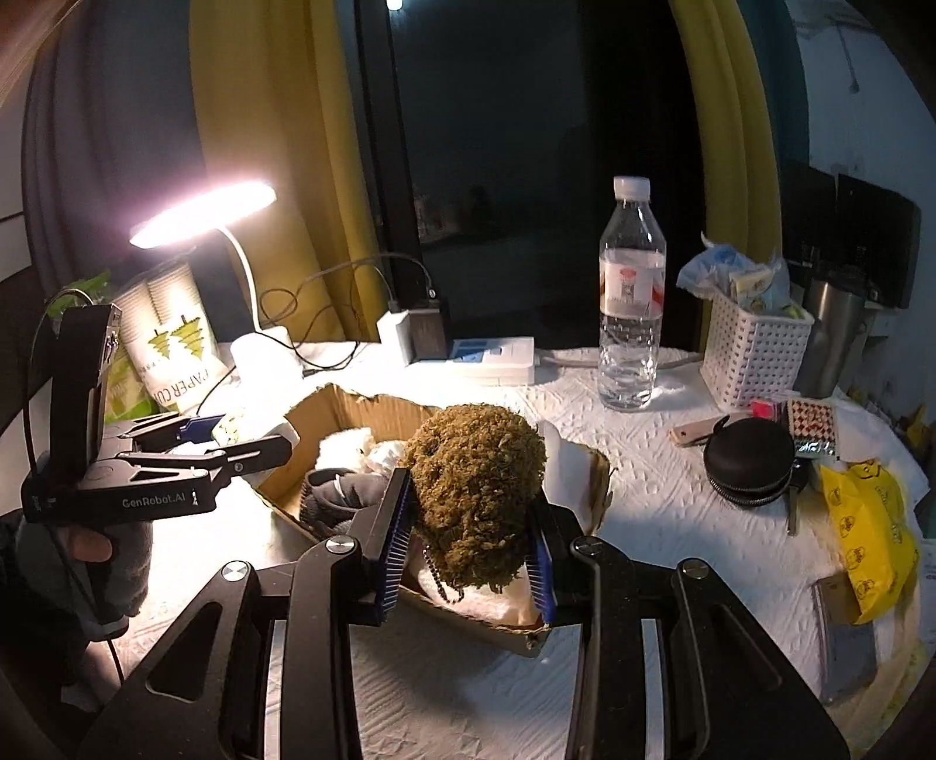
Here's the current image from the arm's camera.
Do you think the brown fuzzy plush is narrow enough for the gripper fingers if they open to 20 mm? (Y/N)
N.
Determine if the white basket at x=755, y=345 sits right or left of the brown fuzzy plush in the picture.
right
Compared with the brown fuzzy plush, is the box at x=340, y=410 closer to the camera or farther from it?
farther
Along the horizontal axis of the image, is the black round case at x=749, y=462 left or right of the box at x=340, y=410?
right
Which direction in the image, down or up, should the black round case at x=749, y=462 be moved toward the white basket at x=755, y=345?
up
For the grey glove at x=340, y=497 to reach the location of the white basket at x=755, y=345, what distances along the camera's left/right, up/down and forward/back are needed? (Unit: mm) A rough figure will do. Positive means right and down and forward.
(+365, -115, +27)
Image-space vertical direction of the brown fuzzy plush relative to the white basket at x=755, y=345: up or down?
down
Does the black round case at x=749, y=462 have to move farther from or closer to the camera to get to the box at x=340, y=410?
farther
